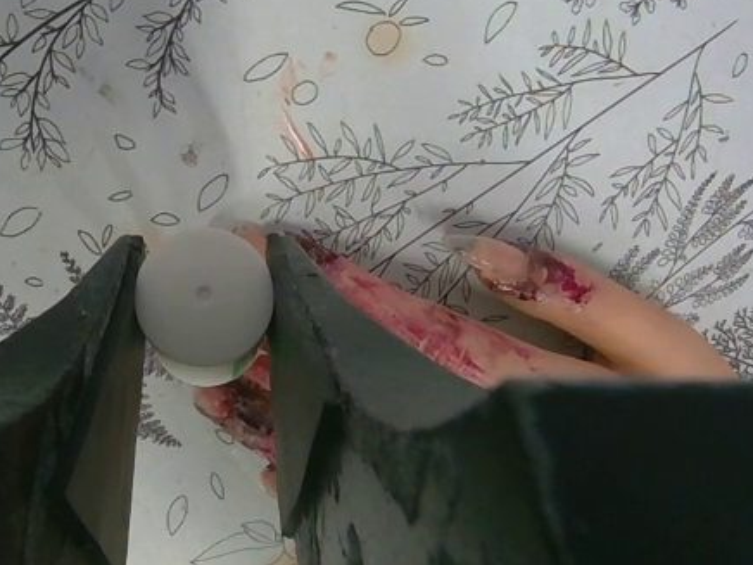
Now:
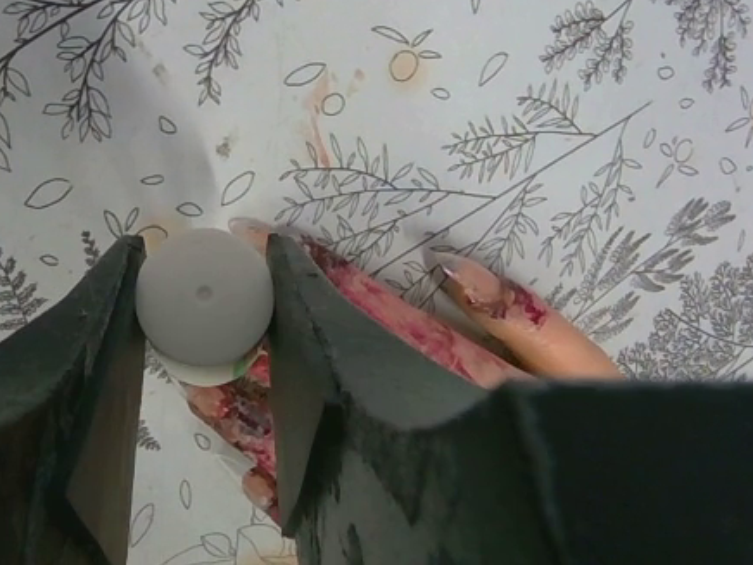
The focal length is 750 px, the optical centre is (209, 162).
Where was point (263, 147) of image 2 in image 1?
[233, 148]
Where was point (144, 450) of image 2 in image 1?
[162, 447]
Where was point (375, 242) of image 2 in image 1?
[383, 227]
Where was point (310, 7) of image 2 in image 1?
out of view
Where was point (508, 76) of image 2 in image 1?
[522, 26]
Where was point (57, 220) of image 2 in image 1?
[34, 245]
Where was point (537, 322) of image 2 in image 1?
[580, 300]
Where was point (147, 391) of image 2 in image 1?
[151, 391]
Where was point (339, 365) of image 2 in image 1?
on the gripper
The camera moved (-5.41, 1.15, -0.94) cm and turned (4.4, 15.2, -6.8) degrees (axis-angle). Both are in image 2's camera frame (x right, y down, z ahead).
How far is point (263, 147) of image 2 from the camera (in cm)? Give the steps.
In image 1: (233, 148)
Lens distortion: small
With the camera's turn undone = (233, 148) rotated by (-4.4, -15.2, 6.8) degrees = (29, 197)
Shift in x = 29 - 263 = -234 px
Pixels from centre = 29 - 209 = -180 px
Depth = (focal length * move right - pixels from centre * move ahead) / shift = (750 * (-5.41) - (-180) * (-0.94)) / (-234) = (-4057.5 - 169.2) / (-234) = -4226.7 / (-234) = 18.1 cm
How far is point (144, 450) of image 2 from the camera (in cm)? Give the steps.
In image 1: (162, 447)
Lens distortion: small
With the camera's turn undone = (162, 447) rotated by (-4.4, -15.2, 6.8) degrees = (-93, 514)
Shift in x = -93 - 144 = -237 px
Pixels from centre = -93 - 209 = -302 px
Depth = (focal length * move right - pixels from centre * move ahead) / shift = (750 * (-5.41) - (-302) * (-0.94)) / (-237) = (-4057.5 - 283.88) / (-237) = -4341.38 / (-237) = 18.3 cm
